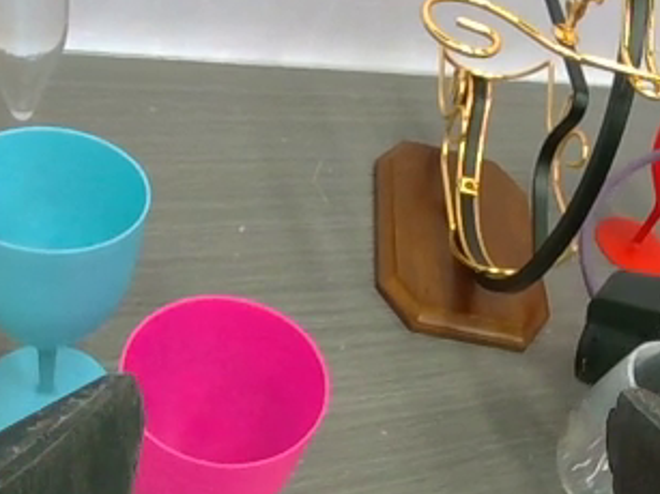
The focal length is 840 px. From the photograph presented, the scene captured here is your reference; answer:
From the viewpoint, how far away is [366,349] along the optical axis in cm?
58.2

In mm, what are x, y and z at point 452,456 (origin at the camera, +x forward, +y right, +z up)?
(535, 80, -136)

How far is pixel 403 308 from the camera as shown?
0.605 metres

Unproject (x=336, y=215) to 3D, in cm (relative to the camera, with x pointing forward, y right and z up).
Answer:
(67.2, 0.6, 2.4)

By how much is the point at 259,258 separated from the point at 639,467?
0.502 m

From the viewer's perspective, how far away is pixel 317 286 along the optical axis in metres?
0.612

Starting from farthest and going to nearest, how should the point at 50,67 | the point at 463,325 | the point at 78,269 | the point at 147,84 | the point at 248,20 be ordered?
1. the point at 248,20
2. the point at 147,84
3. the point at 463,325
4. the point at 50,67
5. the point at 78,269

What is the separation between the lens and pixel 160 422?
39.5cm

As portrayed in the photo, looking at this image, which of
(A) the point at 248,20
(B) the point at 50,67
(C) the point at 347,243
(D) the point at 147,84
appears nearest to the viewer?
(B) the point at 50,67

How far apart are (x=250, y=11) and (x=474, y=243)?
309mm

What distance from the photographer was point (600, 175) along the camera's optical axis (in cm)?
45.6

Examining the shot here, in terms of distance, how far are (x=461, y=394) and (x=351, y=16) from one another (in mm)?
408

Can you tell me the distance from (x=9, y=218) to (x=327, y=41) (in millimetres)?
468

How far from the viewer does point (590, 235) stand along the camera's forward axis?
2.441ft

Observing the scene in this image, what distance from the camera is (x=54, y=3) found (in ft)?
1.558

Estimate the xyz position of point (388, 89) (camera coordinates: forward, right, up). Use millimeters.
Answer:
(820, 57, 151)

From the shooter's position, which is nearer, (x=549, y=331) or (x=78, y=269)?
(x=78, y=269)

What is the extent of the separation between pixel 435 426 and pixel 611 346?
0.462ft

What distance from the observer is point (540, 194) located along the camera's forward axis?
1.747ft

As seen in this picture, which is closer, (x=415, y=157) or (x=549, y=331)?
(x=549, y=331)

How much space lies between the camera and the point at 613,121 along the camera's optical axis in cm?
44.4

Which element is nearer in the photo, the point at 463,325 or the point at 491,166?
the point at 463,325

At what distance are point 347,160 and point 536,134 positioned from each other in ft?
0.727
